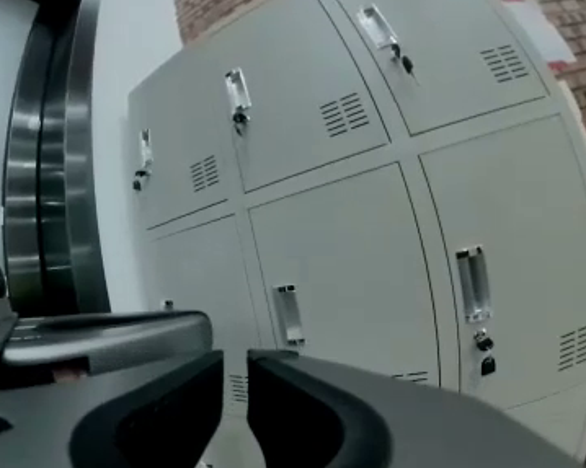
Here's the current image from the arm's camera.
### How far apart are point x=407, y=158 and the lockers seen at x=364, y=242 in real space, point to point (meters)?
About 0.139 m, straight-line.

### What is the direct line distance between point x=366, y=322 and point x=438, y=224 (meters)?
Around 0.177 m, point to point.

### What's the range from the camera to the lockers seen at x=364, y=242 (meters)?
Somewhere near 0.378 m.

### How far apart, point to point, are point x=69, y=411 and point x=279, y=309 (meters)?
0.387 m

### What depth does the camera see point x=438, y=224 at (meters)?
Close to 0.349 m.

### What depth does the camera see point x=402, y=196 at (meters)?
The camera is 0.362 m from point x=402, y=196.

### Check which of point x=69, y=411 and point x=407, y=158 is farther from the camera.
Point x=407, y=158, by depth.

